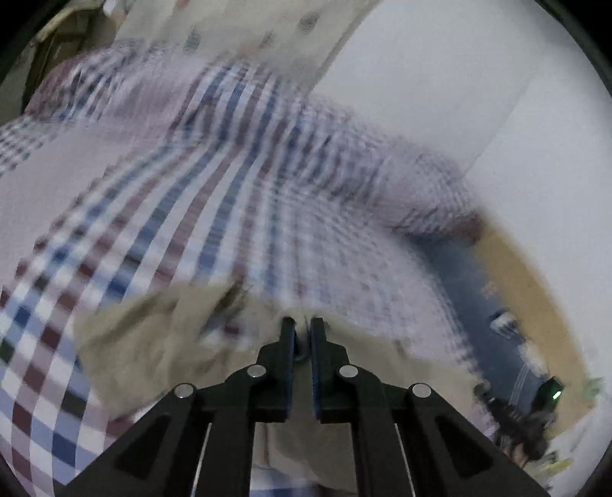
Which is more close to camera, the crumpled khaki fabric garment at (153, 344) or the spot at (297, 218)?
The crumpled khaki fabric garment at (153, 344), it seems.
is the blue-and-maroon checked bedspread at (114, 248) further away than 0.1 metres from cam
yes
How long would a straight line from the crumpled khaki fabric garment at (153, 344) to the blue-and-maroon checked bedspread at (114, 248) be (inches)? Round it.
roughly 5 inches
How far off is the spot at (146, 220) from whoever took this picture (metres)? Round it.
The spot at (146, 220) sits about 0.28 metres away.
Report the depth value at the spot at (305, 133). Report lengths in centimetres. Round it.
About 57 centimetres.
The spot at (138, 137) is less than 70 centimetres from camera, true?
yes
